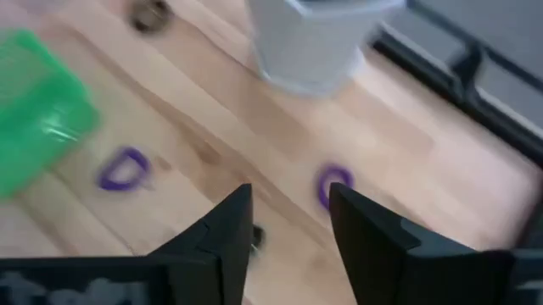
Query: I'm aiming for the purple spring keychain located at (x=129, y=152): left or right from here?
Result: left
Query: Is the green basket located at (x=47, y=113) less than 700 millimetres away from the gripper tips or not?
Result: yes
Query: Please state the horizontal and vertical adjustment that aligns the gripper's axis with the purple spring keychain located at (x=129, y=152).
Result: 161 millimetres left / 50 millimetres down
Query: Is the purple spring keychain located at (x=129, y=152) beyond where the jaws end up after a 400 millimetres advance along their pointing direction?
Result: no
